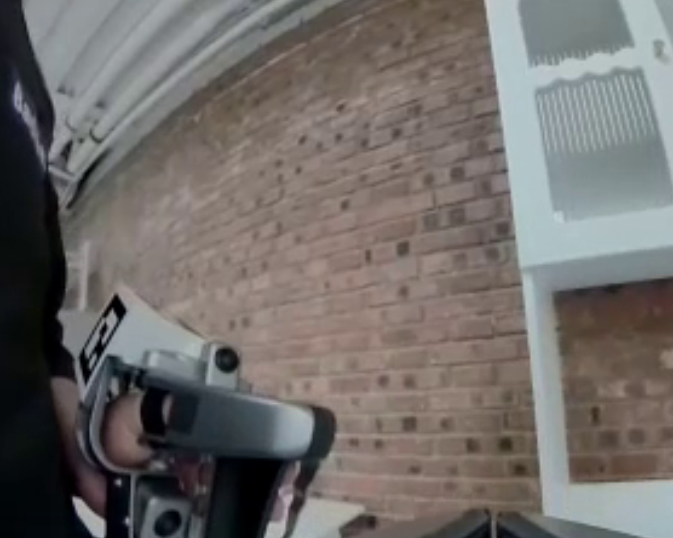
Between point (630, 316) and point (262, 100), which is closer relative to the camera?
point (630, 316)

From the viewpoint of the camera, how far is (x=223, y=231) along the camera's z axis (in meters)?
1.555

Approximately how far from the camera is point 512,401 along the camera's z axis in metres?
0.737

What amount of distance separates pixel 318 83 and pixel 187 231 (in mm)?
848

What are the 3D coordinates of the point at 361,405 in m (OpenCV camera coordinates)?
(0.056, 0.381, 1.009)

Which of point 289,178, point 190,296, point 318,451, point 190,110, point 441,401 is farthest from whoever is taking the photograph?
point 190,110

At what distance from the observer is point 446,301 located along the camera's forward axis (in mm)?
888

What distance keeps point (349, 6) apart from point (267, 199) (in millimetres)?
826

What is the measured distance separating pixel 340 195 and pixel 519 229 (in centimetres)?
75.0

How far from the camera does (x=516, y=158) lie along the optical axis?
518 mm

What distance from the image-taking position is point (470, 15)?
1025 mm

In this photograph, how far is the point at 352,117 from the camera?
1.218 metres

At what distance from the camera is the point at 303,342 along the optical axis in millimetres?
1184

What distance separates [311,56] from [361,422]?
1340mm

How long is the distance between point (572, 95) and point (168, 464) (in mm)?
691

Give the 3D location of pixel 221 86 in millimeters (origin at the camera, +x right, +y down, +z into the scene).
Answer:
(-593, -873, 1848)

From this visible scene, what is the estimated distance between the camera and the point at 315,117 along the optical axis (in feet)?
4.369

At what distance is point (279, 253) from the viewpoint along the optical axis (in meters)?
1.314

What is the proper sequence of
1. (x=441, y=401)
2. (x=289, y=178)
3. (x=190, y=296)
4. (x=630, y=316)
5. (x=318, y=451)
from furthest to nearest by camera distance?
1. (x=190, y=296)
2. (x=289, y=178)
3. (x=441, y=401)
4. (x=630, y=316)
5. (x=318, y=451)

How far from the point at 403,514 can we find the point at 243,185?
1.287 metres

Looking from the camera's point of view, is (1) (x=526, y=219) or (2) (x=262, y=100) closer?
(1) (x=526, y=219)

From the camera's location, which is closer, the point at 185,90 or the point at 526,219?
the point at 526,219

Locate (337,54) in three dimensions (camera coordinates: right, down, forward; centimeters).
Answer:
(-4.0, -78.5, 135.0)
